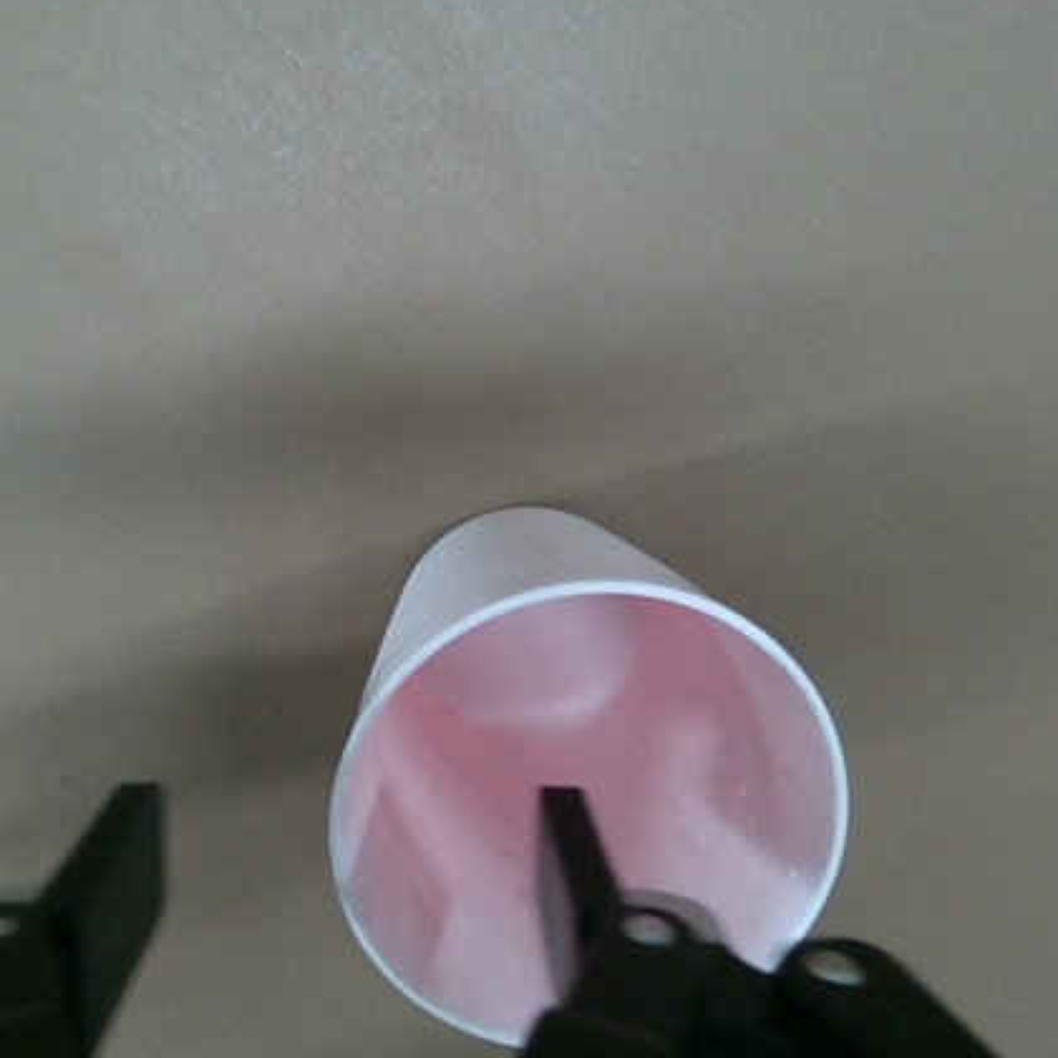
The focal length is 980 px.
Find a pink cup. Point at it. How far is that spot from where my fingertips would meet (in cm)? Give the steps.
Where the fingertips would meet: at (349, 833), depth ≈ 16.4 cm
Pink cup: at (580, 693), depth ≈ 21.7 cm
Ahead = object depth - fingertip depth = 21.7 - 16.4 = 5.3 cm
Right of the fingertips ≈ 4.8 cm
Down from the fingertips ≈ -1.1 cm
Distance = √(ahead² + right² + down²) = √(5.3² + 4.8² + (-1.1)²) = 7.2 cm
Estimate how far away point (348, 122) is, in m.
0.20
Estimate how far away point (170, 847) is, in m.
0.23
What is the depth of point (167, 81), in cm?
19.4
